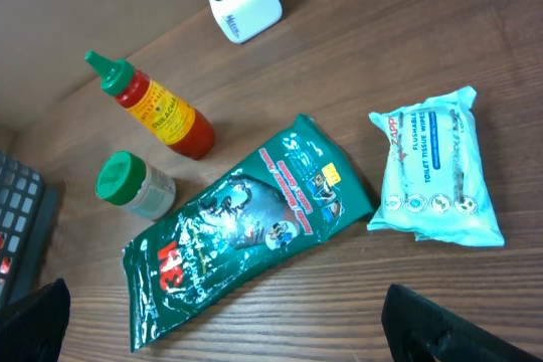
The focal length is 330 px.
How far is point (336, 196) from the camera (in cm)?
29.1
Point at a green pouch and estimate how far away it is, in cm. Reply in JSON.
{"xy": [288, 197], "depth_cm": 32.1}
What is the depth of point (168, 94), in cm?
37.9
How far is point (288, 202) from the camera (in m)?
0.32
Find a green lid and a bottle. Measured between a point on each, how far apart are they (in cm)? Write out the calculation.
Green lid: at (123, 174), depth ≈ 38.0 cm
Bottle: at (181, 127), depth ≈ 39.3 cm
Gap across the image ≈ 8.8 cm
Depth gap = 39.3 - 38.0 = 1.3 cm
Distance = √(gap across the image² + depth gap²) = √(8.8² + 1.3²) = 8.9 cm
